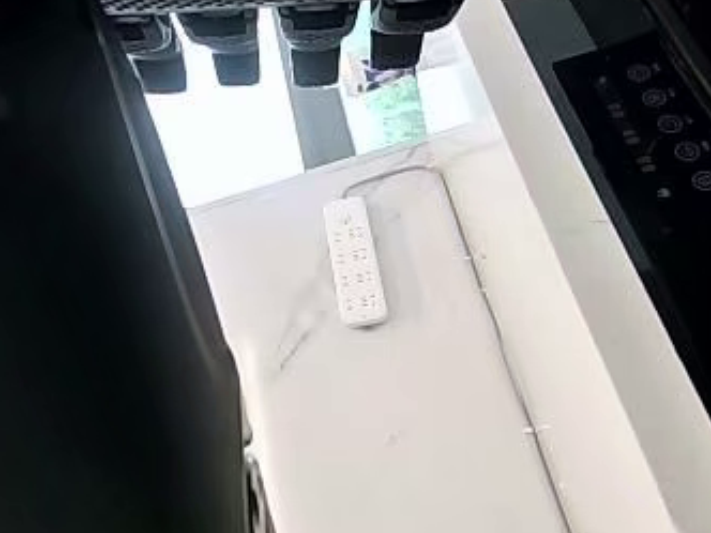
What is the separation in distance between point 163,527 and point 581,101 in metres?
0.50

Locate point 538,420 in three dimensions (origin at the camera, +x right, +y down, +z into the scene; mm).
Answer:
(220, 184, 845)

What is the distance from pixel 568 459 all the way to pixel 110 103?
0.70m

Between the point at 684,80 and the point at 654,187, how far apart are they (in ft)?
0.34

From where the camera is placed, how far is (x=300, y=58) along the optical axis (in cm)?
15.6

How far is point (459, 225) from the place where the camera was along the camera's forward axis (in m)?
1.07

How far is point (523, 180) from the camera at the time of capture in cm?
45.6

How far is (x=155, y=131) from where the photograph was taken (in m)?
0.06

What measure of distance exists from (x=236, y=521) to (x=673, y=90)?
20.63 inches

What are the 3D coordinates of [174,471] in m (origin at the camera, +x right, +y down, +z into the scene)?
(-0.018, 0.020, 0.064)

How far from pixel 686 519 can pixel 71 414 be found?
385mm

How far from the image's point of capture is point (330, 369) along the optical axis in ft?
3.34

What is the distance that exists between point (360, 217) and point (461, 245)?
0.17 metres

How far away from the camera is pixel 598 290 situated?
0.42m

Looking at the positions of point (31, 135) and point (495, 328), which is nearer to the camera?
point (31, 135)

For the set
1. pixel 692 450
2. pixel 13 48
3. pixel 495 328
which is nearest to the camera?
pixel 13 48

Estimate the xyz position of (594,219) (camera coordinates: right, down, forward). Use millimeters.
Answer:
(154, -32, 435)

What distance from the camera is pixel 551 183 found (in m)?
0.45

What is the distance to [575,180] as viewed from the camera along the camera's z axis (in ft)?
1.47

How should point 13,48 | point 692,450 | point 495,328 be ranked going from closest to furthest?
point 13,48, point 692,450, point 495,328

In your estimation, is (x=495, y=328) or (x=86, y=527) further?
(x=495, y=328)

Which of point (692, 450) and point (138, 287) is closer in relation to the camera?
point (138, 287)

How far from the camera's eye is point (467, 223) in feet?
3.48
